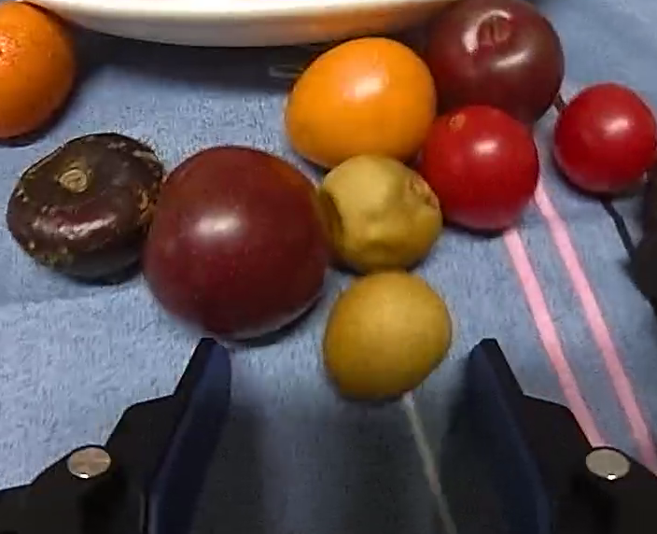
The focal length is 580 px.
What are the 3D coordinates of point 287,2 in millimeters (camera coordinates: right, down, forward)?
(-10, -65, 131)

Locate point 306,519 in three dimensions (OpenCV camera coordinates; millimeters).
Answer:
(-5, 53, 112)

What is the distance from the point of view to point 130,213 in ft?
0.415

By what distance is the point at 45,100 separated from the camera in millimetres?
151

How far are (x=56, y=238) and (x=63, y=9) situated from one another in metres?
0.068

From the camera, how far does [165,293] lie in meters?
0.113

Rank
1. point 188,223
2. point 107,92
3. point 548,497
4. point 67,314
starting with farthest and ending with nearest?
1. point 107,92
2. point 67,314
3. point 188,223
4. point 548,497

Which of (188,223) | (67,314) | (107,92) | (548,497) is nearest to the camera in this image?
(548,497)

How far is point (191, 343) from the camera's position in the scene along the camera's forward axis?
0.131m

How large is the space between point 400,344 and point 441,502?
1.44 inches

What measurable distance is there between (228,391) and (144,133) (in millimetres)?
83

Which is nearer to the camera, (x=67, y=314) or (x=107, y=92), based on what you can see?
(x=67, y=314)

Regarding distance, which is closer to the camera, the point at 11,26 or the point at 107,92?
the point at 11,26

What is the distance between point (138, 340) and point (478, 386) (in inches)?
3.06

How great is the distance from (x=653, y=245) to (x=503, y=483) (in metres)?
0.073

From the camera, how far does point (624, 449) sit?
11.8cm

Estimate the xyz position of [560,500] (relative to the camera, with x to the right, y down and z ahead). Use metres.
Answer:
(0.033, 0.034, 0.073)

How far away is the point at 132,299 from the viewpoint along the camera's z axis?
0.444 ft

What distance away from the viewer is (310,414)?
0.405 ft

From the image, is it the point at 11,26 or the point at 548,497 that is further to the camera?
the point at 11,26

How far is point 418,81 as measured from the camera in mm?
133

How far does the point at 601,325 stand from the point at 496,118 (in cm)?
5.9

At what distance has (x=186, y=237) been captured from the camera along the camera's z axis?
107mm
